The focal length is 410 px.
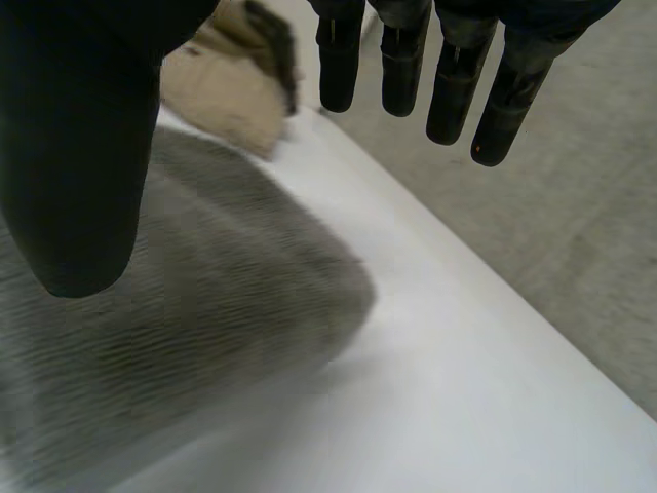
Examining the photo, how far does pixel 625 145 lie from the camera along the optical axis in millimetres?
547

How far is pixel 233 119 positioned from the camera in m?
0.434

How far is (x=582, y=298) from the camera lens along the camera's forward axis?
22.55 inches

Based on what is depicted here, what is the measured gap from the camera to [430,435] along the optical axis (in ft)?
0.815

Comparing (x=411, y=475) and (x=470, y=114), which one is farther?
(x=470, y=114)

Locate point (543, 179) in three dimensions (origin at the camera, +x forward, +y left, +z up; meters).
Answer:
(0.615, -0.334, 0.098)

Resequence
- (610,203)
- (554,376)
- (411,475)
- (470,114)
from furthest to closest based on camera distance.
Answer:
(470,114)
(610,203)
(554,376)
(411,475)

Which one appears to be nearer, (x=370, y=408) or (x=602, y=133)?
(x=370, y=408)

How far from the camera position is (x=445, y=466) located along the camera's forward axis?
0.235 meters

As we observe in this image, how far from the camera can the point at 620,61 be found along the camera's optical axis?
554 millimetres

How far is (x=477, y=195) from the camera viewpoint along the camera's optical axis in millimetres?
683

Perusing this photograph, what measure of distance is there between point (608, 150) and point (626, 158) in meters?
0.025

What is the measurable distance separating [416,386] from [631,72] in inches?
21.79

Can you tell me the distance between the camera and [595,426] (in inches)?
15.39

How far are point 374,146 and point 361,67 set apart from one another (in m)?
0.181

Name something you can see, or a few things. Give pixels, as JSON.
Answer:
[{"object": "towel", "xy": [196, 308]}]

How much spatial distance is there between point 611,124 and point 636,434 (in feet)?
1.306

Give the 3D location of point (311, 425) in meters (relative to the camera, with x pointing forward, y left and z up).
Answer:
(0.207, 0.007, -0.094)
